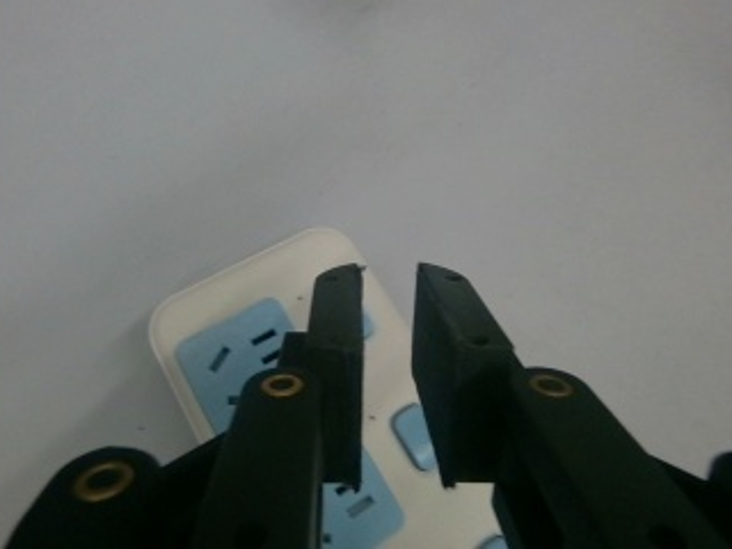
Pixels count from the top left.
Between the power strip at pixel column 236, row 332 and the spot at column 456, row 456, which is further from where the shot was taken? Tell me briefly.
The farther one is the power strip at pixel column 236, row 332.
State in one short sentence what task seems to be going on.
The gripper seems to be reaching toward a power strip, perhaps to pick it up or press a switch.
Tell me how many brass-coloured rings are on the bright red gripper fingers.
The gripper fingers are black, not red; three brass-coloured rings are visible.
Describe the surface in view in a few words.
A plain, pale grey or white surface.
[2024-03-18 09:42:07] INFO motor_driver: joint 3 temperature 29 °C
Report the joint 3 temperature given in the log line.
29 °C
